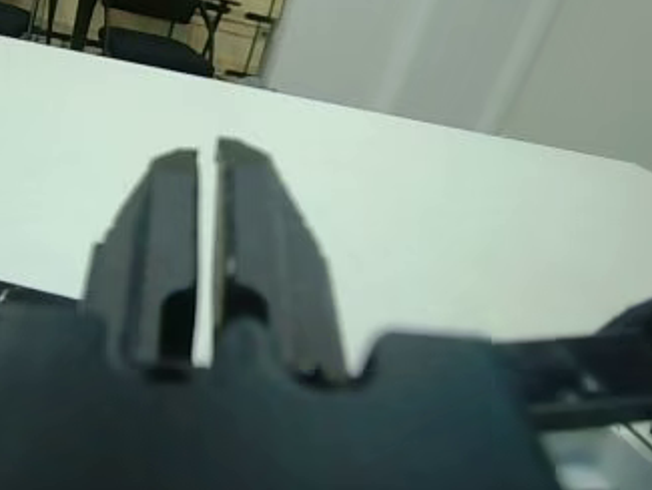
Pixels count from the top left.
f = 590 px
**Question:** In this picture, how far from the camera is the point at (237, 11)? Use m.
**Answer:** 2.899m

**Question:** Could you work out the distance between the point at (582, 219) and the point at (414, 217)? Use m.
**Answer:** 0.224m

**Question:** In terms of distance from the camera, by what margin does the point at (121, 3) exceed the point at (414, 217)? Use m.
**Answer:** 2.003m

**Question:** Give me the direct distance from the point at (504, 27) to the point at (237, 11). Use m.
**Answer:** 1.281m

**Question:** Roughly how much farther back than the point at (301, 159) is the point at (504, 27)? Use m.
**Answer:** 2.480m

**Question:** Need the farther of the point at (582, 219) and the point at (63, 221) from the camera.
**Answer:** the point at (582, 219)

**Question:** dist the point at (121, 3) to the point at (301, 159)? Use m.
**Answer:** 2.380m

